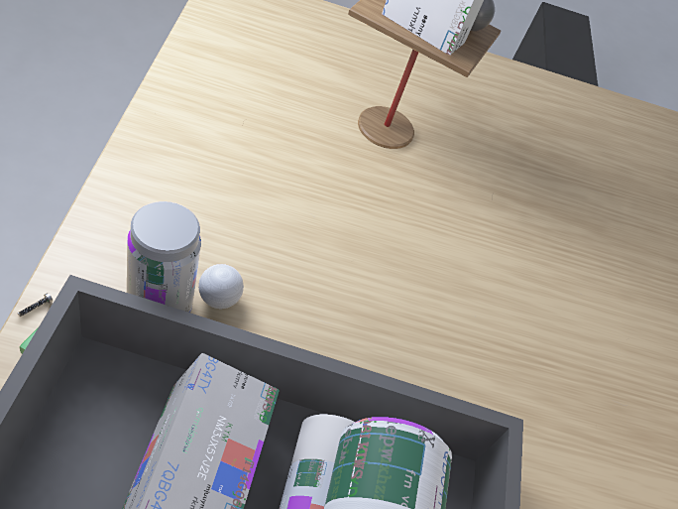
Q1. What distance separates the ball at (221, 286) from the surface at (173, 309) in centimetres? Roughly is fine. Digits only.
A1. 8

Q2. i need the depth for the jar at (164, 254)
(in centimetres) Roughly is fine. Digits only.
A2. 56

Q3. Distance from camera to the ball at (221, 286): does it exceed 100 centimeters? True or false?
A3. False.

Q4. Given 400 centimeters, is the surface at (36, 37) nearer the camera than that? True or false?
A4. True.

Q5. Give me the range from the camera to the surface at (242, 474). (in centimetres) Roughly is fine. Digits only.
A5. 51

